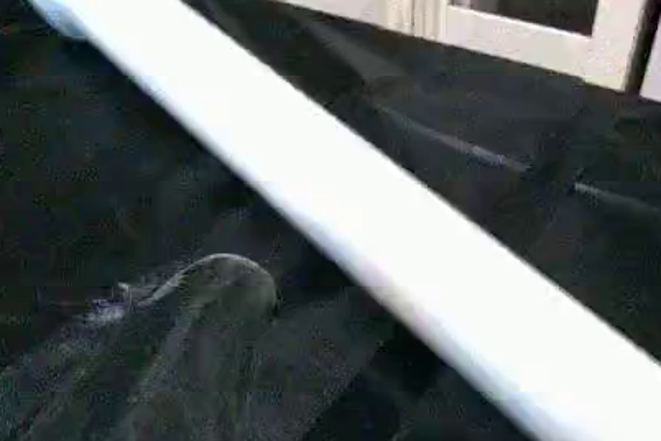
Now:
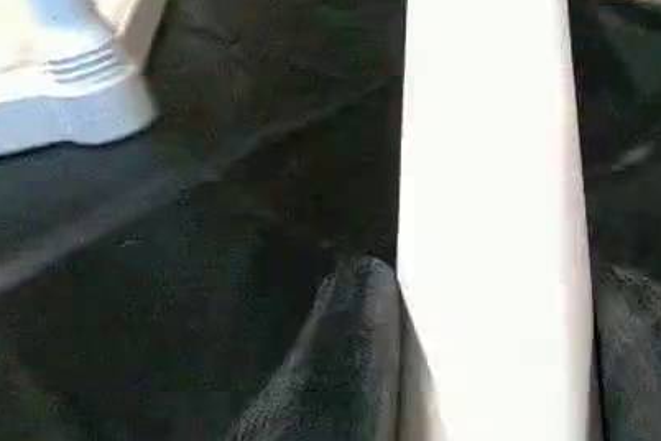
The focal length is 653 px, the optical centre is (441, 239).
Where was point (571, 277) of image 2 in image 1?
moved
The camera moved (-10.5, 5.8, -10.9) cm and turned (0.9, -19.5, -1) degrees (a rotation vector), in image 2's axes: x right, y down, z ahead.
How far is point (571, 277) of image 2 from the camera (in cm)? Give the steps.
Match in image 1: it moved, so can't triangulate
Depth ≈ 10.4 cm
